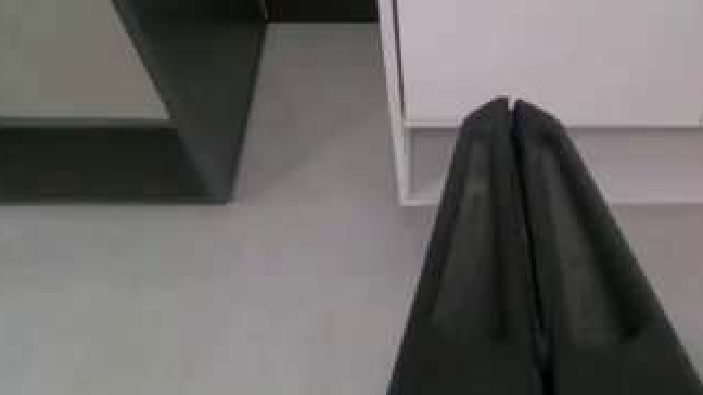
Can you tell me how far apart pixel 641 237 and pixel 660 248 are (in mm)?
20

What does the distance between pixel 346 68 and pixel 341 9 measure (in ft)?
0.250

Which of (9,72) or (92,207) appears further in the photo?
(92,207)

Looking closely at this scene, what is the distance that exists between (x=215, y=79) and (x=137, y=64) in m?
0.134

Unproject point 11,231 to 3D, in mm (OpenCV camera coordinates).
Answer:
(-312, 30, 712)

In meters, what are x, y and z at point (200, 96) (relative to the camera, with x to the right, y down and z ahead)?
(-0.125, -0.086, 0.619)

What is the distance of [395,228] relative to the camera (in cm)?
66.6

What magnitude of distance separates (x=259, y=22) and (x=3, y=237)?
327 mm

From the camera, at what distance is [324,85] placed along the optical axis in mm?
769

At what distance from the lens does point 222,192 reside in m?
0.677

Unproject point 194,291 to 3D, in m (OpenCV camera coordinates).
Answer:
(-0.135, 0.082, 0.657)

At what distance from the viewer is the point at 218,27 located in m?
0.654

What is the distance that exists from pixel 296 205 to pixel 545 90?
0.925 feet

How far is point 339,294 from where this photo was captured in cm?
63.8

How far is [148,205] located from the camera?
70.9cm

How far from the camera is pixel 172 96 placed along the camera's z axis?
1.835ft

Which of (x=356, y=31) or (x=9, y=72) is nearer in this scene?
(x=9, y=72)

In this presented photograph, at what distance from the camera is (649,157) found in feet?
2.084

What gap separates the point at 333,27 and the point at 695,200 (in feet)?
1.438

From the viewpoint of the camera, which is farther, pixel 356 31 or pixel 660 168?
pixel 356 31

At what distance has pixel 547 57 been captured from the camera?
47.6 centimetres
